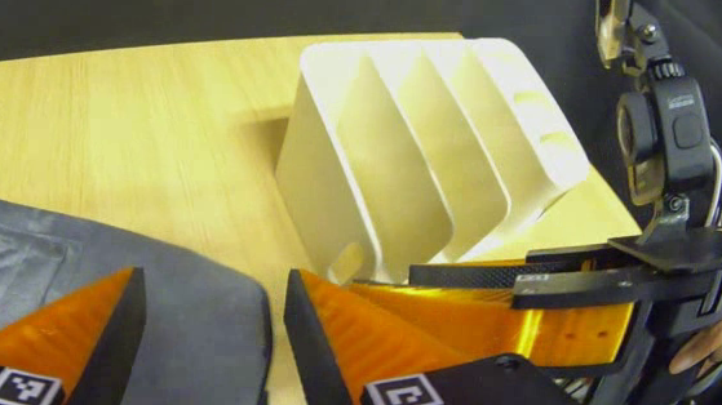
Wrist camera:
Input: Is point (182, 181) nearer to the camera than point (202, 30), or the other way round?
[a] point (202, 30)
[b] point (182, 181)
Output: b
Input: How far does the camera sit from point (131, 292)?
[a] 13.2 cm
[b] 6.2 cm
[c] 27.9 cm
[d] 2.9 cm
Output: a
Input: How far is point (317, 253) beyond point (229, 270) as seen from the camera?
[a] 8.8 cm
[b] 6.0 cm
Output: b
